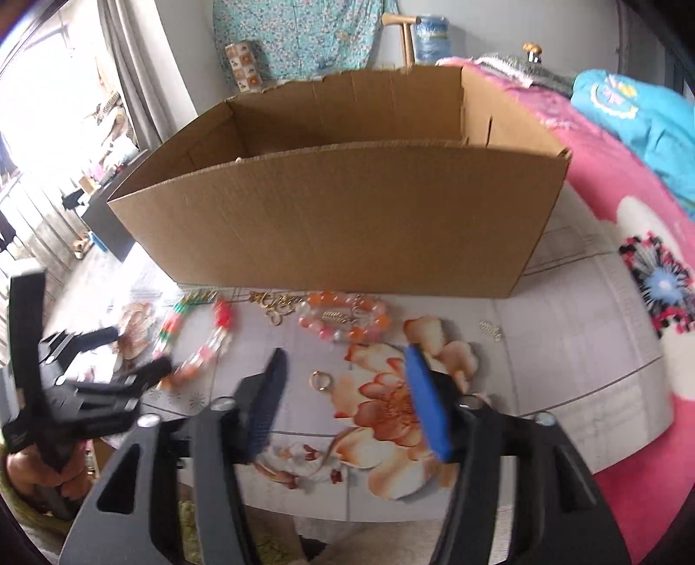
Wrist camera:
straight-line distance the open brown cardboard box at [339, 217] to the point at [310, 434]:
12.3 cm
